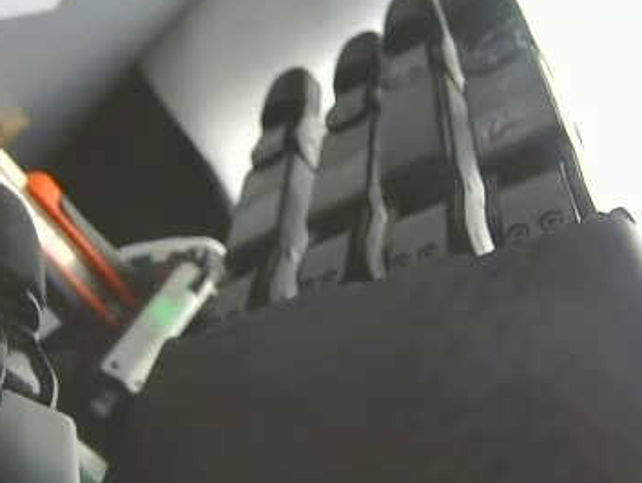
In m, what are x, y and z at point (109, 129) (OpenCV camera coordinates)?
(-0.216, -0.114, 0.564)

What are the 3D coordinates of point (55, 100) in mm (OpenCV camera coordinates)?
(-196, -103, 400)

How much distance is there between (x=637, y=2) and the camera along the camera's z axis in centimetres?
32.7

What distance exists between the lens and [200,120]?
1.671 ft

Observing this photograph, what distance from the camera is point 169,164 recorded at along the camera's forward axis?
1.887 feet

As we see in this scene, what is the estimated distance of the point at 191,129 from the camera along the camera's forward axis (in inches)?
20.63

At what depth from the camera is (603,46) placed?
1.152 ft

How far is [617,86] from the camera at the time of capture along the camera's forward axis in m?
0.37

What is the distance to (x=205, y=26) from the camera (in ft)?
1.43

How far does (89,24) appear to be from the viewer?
1.032ft

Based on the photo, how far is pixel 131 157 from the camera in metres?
0.58
